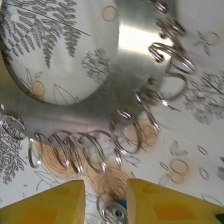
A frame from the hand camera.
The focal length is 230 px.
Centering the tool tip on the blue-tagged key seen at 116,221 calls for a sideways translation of 0.7 cm to the right.
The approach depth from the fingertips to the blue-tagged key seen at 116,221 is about 2.8 cm.
